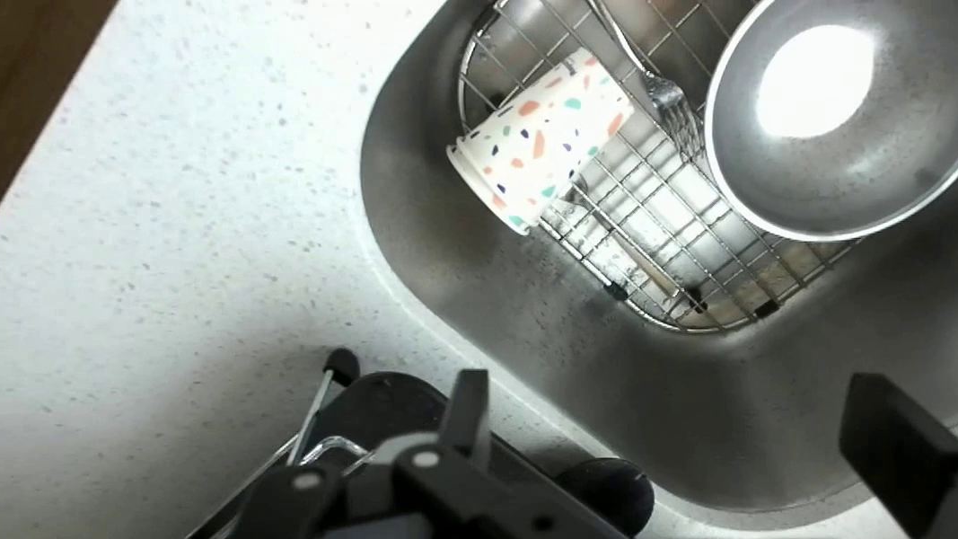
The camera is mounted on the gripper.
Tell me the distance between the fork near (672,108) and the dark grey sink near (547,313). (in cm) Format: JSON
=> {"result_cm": 18.9}
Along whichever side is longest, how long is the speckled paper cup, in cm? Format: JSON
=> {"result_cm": 12.1}
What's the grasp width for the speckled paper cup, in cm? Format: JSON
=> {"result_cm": 7.1}
